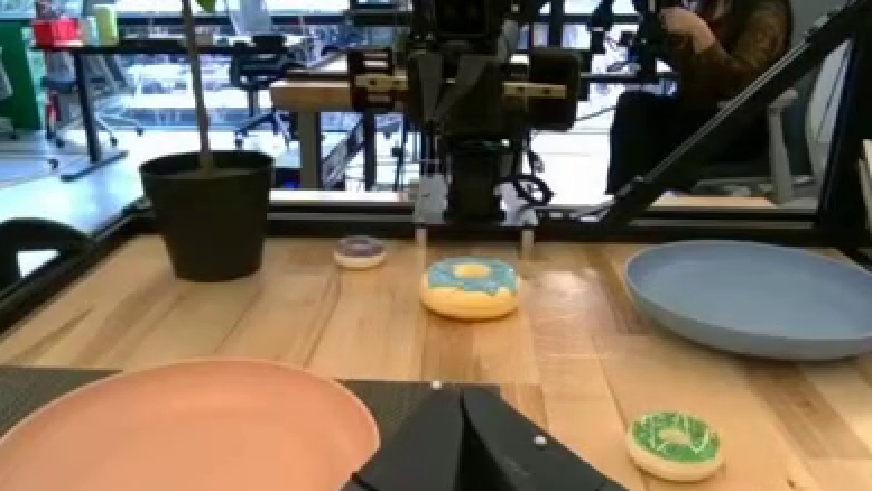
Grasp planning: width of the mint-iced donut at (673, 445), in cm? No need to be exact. 5
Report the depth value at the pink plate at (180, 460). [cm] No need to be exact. 39
